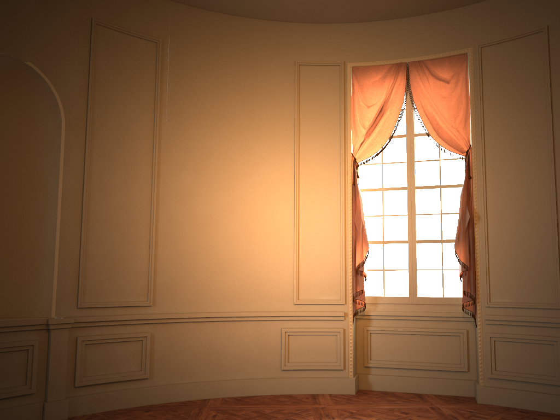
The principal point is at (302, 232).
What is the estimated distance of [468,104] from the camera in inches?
207

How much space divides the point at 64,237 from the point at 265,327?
2.22 metres

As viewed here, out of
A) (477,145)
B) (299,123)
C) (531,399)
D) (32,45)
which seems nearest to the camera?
(32,45)

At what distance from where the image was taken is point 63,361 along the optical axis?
14.1ft

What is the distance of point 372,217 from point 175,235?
2244 millimetres

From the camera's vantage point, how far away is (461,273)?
5.18 metres

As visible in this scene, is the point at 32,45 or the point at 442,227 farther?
the point at 442,227

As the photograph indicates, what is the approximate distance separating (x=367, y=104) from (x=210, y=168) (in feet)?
6.39

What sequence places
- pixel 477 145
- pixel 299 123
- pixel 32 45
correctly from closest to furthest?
1. pixel 32 45
2. pixel 477 145
3. pixel 299 123

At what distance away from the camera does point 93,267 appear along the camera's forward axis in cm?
460

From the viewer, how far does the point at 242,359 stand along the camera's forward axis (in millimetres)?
5231

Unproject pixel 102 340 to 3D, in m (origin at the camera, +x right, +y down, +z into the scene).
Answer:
(-1.89, 1.03, 4.59)

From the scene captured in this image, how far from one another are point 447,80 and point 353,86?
3.45 ft

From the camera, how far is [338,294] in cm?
542

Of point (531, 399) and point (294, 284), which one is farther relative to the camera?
point (294, 284)

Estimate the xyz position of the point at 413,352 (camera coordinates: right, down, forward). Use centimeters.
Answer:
(124, 134, 542)

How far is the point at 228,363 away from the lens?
5187mm

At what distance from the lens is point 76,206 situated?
453 cm

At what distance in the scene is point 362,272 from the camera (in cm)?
537

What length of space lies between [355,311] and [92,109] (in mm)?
3417

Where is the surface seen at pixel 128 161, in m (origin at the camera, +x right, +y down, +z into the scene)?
(-1.76, -0.72, 4.89)

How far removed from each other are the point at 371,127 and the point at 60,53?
3.23 metres

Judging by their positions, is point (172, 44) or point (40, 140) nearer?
point (40, 140)
